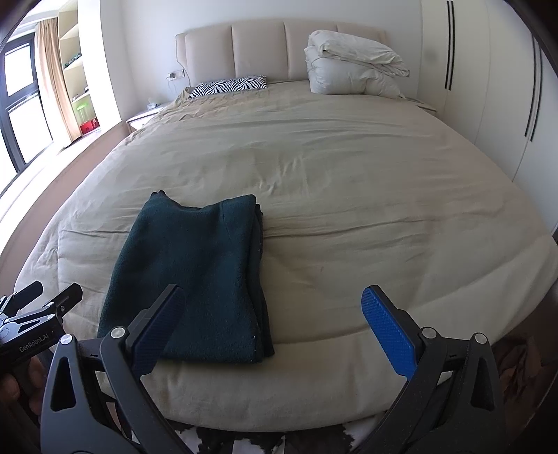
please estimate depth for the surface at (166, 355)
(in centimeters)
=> 19.9 centimeters
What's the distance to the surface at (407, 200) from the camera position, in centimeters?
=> 40.7 centimeters
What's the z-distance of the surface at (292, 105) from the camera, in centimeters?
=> 98.3 centimeters
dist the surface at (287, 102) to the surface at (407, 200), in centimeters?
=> 91.5 centimeters
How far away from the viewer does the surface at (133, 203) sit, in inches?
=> 17.8 inches
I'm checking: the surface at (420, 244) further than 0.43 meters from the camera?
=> No
